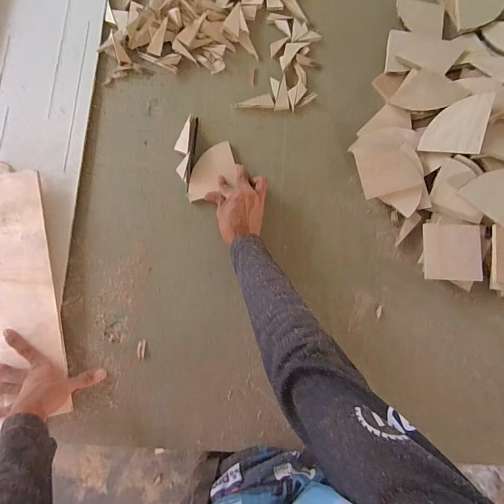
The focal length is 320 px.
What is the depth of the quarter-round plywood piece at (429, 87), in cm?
57.9
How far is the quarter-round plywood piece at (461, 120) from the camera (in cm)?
56.5
